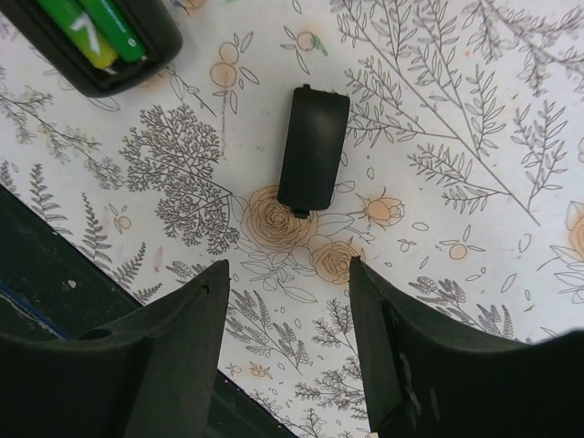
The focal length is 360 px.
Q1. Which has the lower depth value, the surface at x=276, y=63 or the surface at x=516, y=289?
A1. I'd say the surface at x=276, y=63.

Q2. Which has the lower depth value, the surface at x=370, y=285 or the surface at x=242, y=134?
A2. I'd say the surface at x=370, y=285.

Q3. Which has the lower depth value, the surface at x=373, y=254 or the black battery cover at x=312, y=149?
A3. I'd say the black battery cover at x=312, y=149.

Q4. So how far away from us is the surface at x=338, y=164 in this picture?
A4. 173 mm from the camera.

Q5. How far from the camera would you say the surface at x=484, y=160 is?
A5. Its depth is about 173 mm.

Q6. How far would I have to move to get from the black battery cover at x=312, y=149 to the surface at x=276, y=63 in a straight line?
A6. The distance is about 43 mm.

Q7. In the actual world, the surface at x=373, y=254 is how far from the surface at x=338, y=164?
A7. Somewhere around 56 mm.

